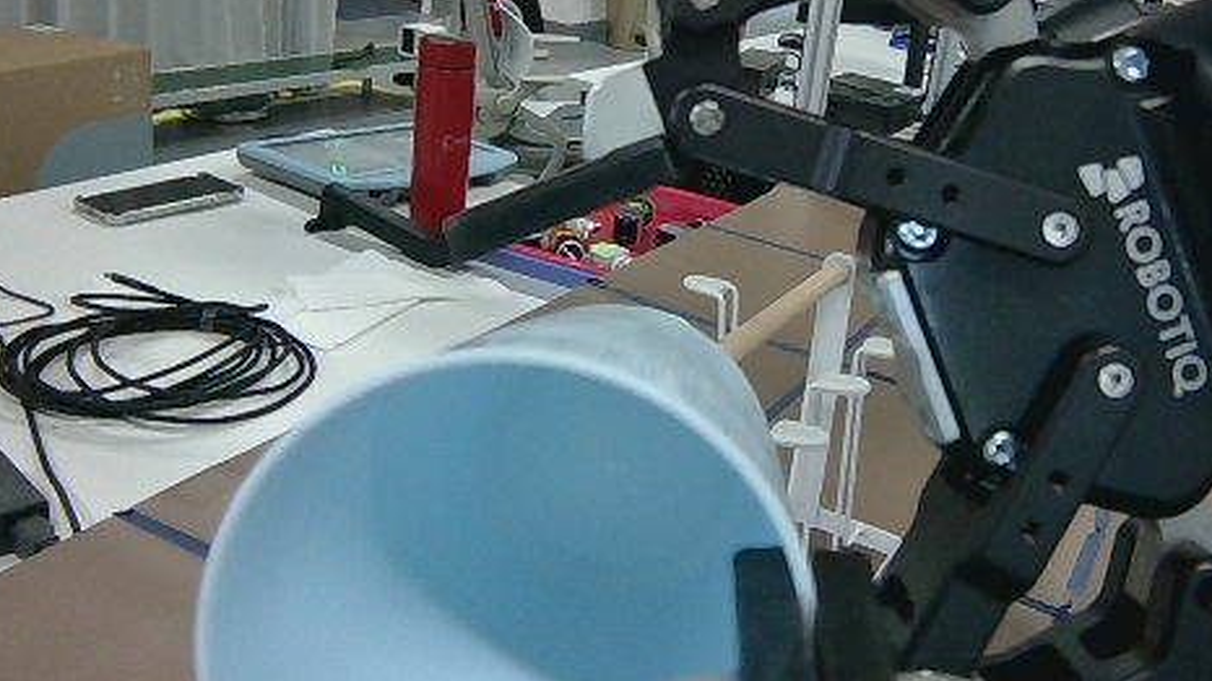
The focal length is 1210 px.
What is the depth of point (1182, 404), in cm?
19.8
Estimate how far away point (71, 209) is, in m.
1.297
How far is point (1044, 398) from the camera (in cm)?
19.6
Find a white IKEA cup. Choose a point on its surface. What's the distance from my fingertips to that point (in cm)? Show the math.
Where the fingertips would meet: at (820, 624), depth: about 16.0 cm
White IKEA cup: at (487, 549), depth: about 20.8 cm
Forward = object depth - fingertip depth = 20.8 - 16.0 = 4.8 cm
Right of the fingertips: about -5.4 cm
Down from the fingertips: about 0.4 cm
Total distance = sqrt(forward^2 + right^2 + down^2) = sqrt(4.8^2 + (-5.4)^2 + 0.4^2) = 7.2 cm
